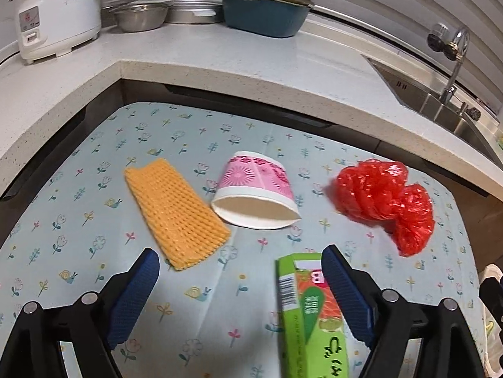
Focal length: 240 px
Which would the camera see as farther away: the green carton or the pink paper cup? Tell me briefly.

the pink paper cup

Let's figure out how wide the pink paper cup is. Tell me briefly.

8.7cm or so.

